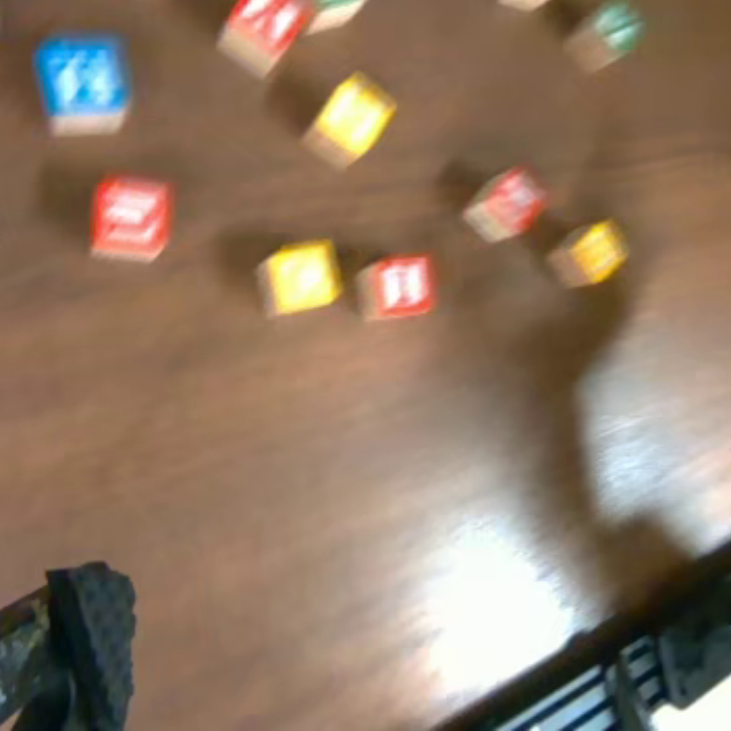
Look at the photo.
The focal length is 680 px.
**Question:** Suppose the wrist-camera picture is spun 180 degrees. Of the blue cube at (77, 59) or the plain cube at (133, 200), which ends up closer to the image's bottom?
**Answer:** the blue cube

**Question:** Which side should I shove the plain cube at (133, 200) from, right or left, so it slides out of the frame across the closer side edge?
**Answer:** right

